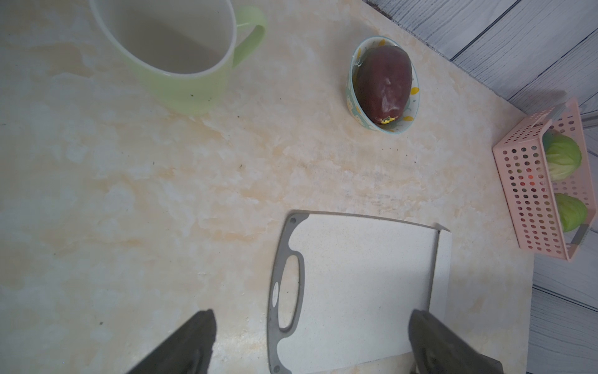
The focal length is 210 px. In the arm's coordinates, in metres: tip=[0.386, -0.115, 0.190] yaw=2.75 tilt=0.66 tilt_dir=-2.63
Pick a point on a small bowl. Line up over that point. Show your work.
Small bowl: pixel (399, 125)
Where the gripper would land: (242, 244)
Error right in the picture ≈ 0.208 m
Error up in the picture ≈ 0.149 m
Picture right, in the arm's axes = (cos(yaw), sin(yaw)) = (cos(2.75), sin(2.75)) = (-0.924, 0.382)
Picture up, in the arm's axes = (-sin(yaw), cos(yaw)) = (-0.382, -0.924)
Move = error right * picture right + error up * picture up = 0.208 * (-0.924, 0.382) + 0.149 * (-0.382, -0.924) = (-0.249, -0.058) m
Goal = tip + move = (0.386, -0.115) + (-0.249, -0.058) = (0.137, -0.173) m
Length of the move = sqrt((-0.249)^2 + (-0.058)^2) = 0.256 m
Lined up to begin with (within 0.02 m)? 0.256 >= 0.02, so no
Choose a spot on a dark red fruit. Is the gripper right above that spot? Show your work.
Dark red fruit: pixel (383, 79)
Where the gripper would land: (242, 244)
Error right in the picture ≈ 0.154 m
Error up in the picture ≈ 0.187 m
Picture right, in the arm's axes = (cos(yaw), sin(yaw)) = (cos(2.75), sin(2.75)) = (-0.924, 0.382)
Picture up, in the arm's axes = (-sin(yaw), cos(yaw)) = (-0.382, -0.924)
Move = error right * picture right + error up * picture up = 0.154 * (-0.924, 0.382) + 0.187 * (-0.382, -0.924) = (-0.214, -0.114) m
Goal = tip + move = (0.386, -0.115) + (-0.214, -0.114) = (0.172, -0.229) m
Length of the move = sqrt((-0.214)^2 + (-0.114)^2) = 0.242 m
Lined up (within 0.02 m)? 0.242 >= 0.02, so no
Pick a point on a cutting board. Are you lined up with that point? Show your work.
Cutting board: pixel (374, 265)
Where the gripper would land: (242, 244)
Error right in the picture ≈ 0.204 m
Error up in the picture ≈ -0.048 m
Picture right, in the arm's axes = (cos(yaw), sin(yaw)) = (cos(2.75), sin(2.75)) = (-0.924, 0.382)
Picture up, in the arm's axes = (-sin(yaw), cos(yaw)) = (-0.382, -0.924)
Move = error right * picture right + error up * picture up = 0.204 * (-0.924, 0.382) + (-0.048) * (-0.382, -0.924) = (-0.170, 0.122) m
Goal = tip + move = (0.386, -0.115) + (-0.170, 0.122) = (0.216, 0.007) m
Length of the move = sqrt((-0.170)^2 + 0.122^2) = 0.209 m
Lined up (within 0.02 m)? 0.209 >= 0.02, so no
